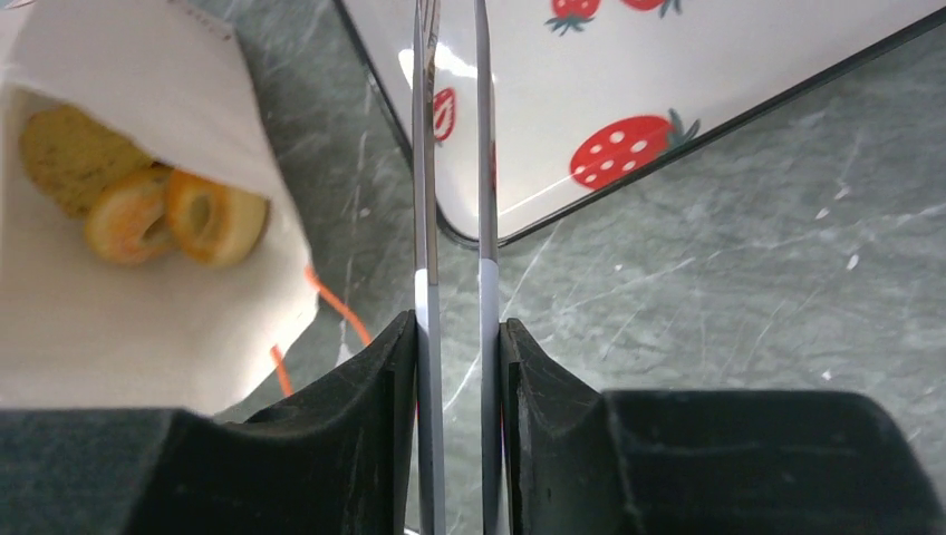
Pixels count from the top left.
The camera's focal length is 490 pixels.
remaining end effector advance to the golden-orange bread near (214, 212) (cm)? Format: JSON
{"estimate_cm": 17.4}
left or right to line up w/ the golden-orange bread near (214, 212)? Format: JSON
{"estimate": "left"}
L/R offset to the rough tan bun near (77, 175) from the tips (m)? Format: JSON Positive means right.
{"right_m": -0.276}
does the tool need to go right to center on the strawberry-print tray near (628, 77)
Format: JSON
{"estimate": true}
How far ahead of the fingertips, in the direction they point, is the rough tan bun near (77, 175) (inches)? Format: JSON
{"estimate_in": 7.1}
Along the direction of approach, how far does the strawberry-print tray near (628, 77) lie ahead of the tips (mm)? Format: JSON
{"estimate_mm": 205}
